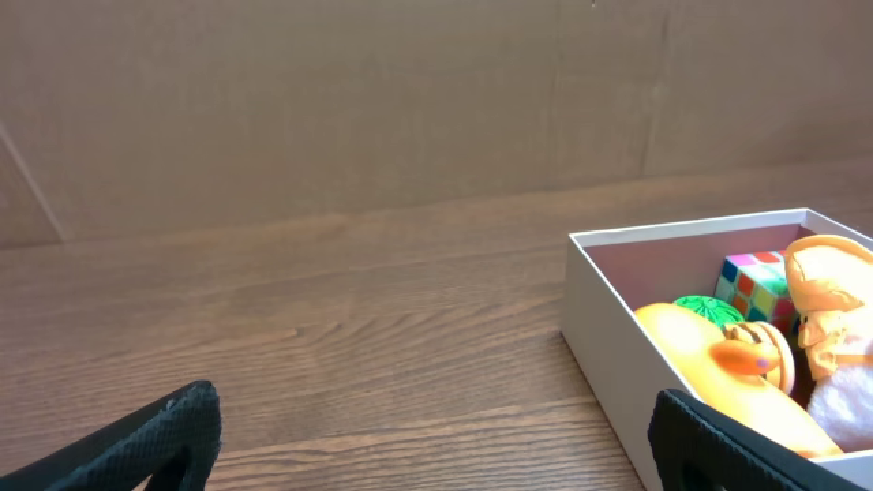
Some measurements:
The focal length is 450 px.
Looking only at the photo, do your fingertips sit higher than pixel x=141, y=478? Yes
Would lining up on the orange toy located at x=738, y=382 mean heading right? Yes
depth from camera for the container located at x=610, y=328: 10.6 inches
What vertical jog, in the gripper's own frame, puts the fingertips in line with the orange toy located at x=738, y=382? Down 3.6 inches
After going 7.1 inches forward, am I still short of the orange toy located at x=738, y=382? No
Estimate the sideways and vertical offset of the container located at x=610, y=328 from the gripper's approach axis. Right 4.2 inches, then down 3.6 inches
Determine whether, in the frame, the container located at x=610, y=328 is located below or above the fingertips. Above
